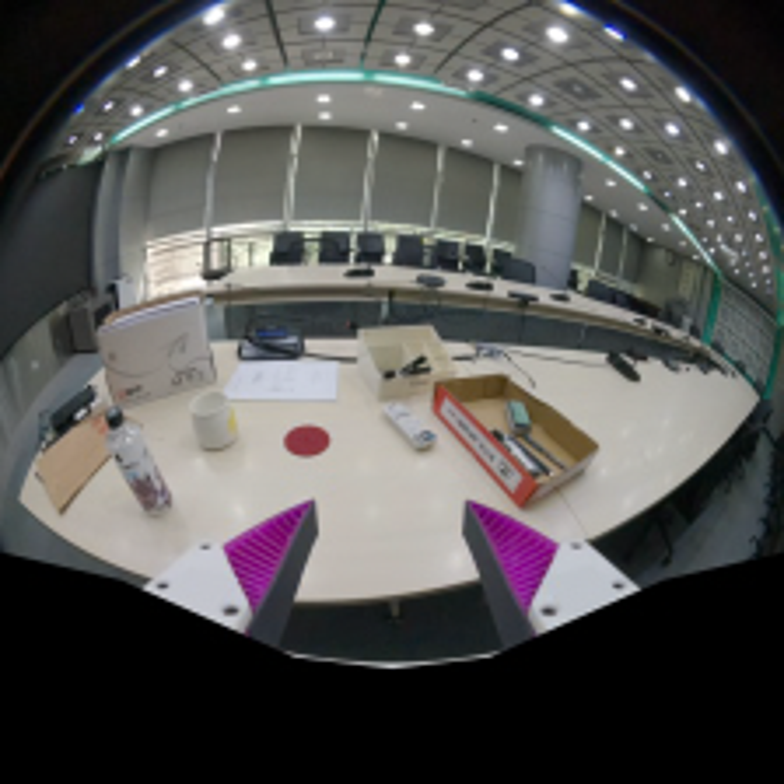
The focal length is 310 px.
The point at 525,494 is 3.1 cm above the table.
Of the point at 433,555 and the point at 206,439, the point at 433,555 is lower.
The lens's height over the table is 39.3 cm.
